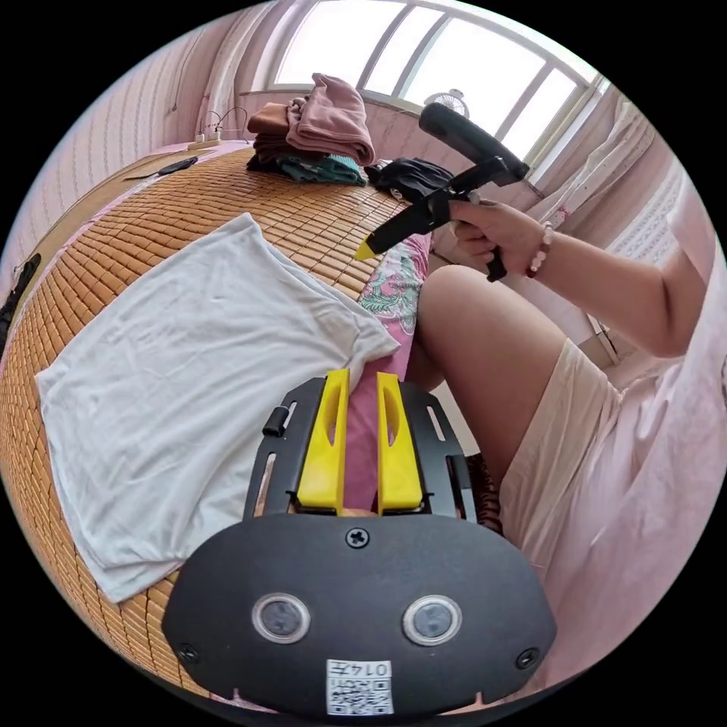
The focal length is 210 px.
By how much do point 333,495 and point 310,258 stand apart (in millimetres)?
312

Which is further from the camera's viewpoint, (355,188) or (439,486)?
(355,188)

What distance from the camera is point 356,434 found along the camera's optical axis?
206mm

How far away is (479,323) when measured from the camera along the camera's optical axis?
10.07 inches

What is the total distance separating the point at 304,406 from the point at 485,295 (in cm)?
28.4

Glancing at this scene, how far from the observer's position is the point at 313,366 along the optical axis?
0.21m

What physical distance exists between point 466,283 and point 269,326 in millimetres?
279

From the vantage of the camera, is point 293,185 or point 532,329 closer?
point 532,329

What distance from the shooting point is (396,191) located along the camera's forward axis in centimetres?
49.6

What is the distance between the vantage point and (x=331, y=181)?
0.44 m

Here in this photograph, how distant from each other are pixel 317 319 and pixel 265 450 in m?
0.19

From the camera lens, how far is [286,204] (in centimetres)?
33.9

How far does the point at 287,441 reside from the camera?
0.253 feet

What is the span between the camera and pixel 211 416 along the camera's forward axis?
15.8 cm

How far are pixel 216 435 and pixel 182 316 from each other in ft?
0.47

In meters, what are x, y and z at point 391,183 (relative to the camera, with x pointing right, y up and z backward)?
(0.076, 0.555, -0.485)

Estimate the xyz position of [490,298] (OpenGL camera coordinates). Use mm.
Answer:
(170, 99, -254)

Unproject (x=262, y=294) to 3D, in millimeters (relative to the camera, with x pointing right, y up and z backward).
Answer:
(-123, 91, -227)

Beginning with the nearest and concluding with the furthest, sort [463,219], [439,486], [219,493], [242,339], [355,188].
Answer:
[439,486], [219,493], [463,219], [242,339], [355,188]

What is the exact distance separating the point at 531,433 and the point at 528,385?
2.16 inches

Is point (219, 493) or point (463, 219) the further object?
point (463, 219)

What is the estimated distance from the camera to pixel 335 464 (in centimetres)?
7.1

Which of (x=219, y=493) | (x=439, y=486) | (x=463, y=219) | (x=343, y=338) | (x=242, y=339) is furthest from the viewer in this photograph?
(x=343, y=338)
